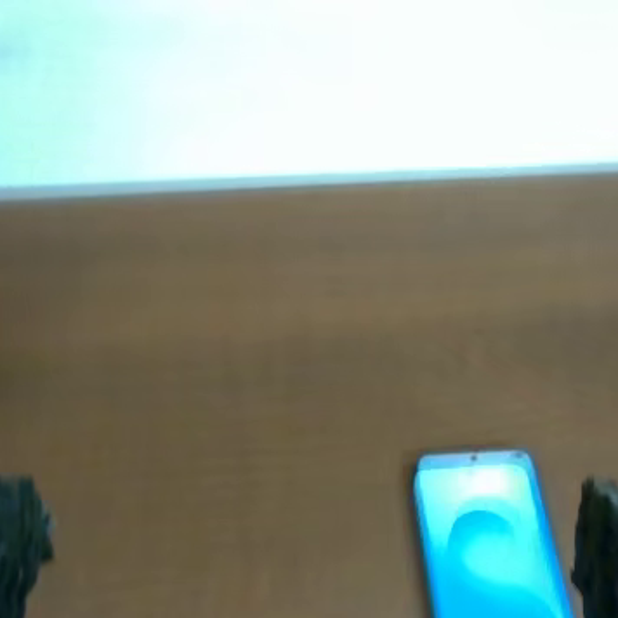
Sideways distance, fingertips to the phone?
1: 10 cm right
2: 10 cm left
1
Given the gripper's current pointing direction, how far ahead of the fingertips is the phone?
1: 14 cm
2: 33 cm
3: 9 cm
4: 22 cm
1
